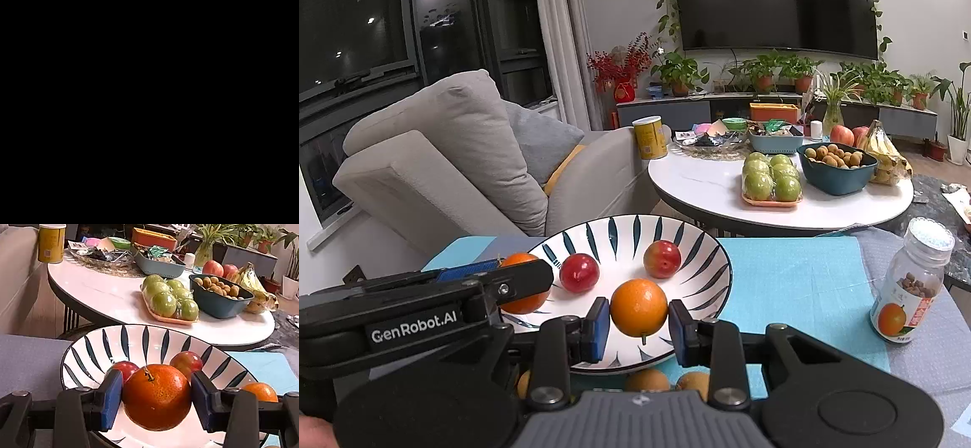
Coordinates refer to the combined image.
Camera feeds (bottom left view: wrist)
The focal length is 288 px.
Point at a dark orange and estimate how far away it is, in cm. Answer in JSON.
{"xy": [156, 398], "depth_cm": 13.0}
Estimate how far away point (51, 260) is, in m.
0.856
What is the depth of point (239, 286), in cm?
88.0
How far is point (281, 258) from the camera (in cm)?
310.1
